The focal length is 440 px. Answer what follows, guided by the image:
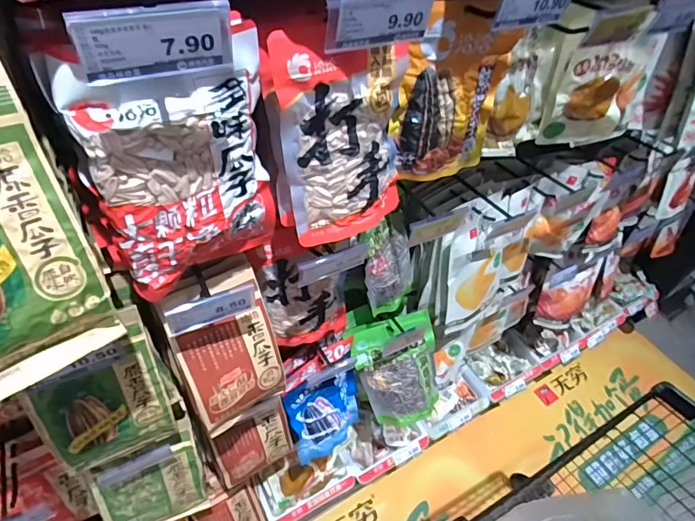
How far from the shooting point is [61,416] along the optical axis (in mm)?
528

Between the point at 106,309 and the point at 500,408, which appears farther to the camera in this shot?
the point at 500,408

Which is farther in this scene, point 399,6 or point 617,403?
point 617,403

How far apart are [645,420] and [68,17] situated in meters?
1.21

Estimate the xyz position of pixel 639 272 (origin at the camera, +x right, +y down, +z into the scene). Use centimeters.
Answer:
(116.9, 4.8, 176.3)

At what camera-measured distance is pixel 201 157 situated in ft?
1.33

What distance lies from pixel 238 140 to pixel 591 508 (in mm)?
1070

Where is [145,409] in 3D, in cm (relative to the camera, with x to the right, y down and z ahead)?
(-27.2, 20.1, 58.7)

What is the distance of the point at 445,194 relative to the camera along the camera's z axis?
0.87 metres

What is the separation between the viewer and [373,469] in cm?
124.1

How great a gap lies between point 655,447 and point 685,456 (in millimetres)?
59

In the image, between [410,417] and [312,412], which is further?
[410,417]

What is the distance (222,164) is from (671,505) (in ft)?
3.90

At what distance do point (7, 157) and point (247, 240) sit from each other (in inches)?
9.94

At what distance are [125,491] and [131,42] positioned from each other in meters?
0.72

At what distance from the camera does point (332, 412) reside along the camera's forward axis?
35.49 inches

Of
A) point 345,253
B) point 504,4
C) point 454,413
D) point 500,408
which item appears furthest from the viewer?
point 500,408

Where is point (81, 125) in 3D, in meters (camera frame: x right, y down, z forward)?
(-0.204, -0.104, 0.336)

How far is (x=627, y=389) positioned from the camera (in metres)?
1.73

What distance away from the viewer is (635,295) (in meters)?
1.76

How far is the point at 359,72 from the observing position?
1.494 feet

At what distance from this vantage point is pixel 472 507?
1.38m

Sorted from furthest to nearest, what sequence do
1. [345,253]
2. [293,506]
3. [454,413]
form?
[454,413], [293,506], [345,253]
